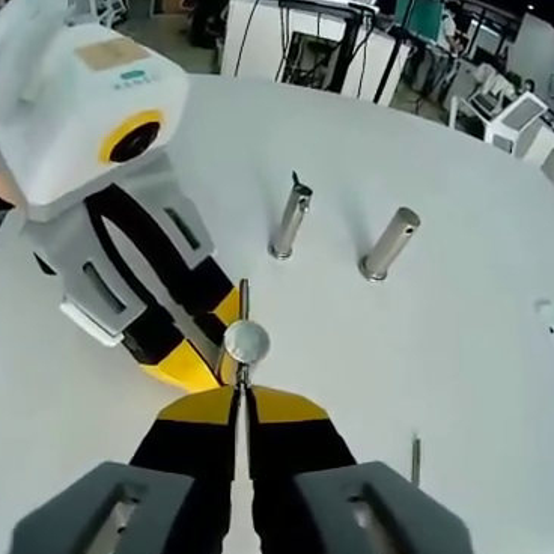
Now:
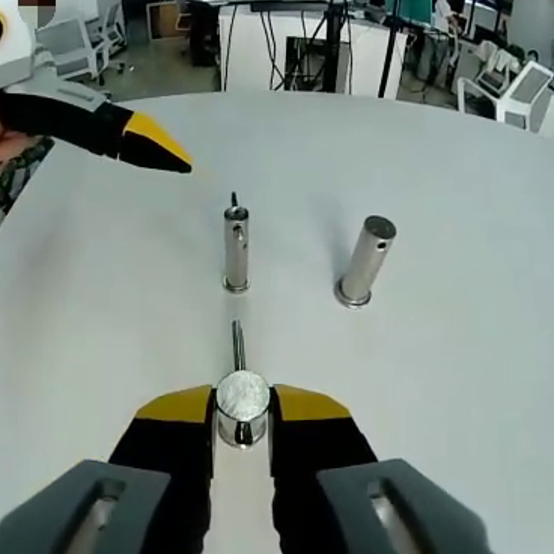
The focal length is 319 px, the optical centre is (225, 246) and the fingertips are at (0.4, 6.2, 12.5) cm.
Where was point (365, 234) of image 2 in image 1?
[397, 220]
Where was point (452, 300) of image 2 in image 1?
[449, 289]
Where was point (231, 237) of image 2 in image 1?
[291, 209]
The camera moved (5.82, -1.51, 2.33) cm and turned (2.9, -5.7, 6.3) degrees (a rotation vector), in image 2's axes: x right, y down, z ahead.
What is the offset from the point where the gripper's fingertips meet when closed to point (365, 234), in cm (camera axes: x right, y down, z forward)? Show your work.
In image 1: (397, 220)
Lens distortion: too large to triangulate
Estimated depth: about 16.4 cm
Right of the camera: about 7.7 cm
Down from the camera: about -0.7 cm
From the fingertips = (right, down, depth) - fingertips = (7.7, -0.7, 16.4) - (0.4, 6.2, 12.5) = (7.3, -6.9, 3.9) cm
Between the fingers? no
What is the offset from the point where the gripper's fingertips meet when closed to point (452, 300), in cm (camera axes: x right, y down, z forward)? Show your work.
In image 1: (449, 289)
Lens distortion: too large to triangulate
Estimated depth: about 19.7 cm
Right of the camera: about 17.3 cm
Down from the camera: about 4.1 cm
From the fingertips = (right, down, depth) - fingertips = (17.3, 4.1, 19.7) - (0.4, 6.2, 12.5) = (16.9, -2.1, 7.2) cm
Between the fingers? no
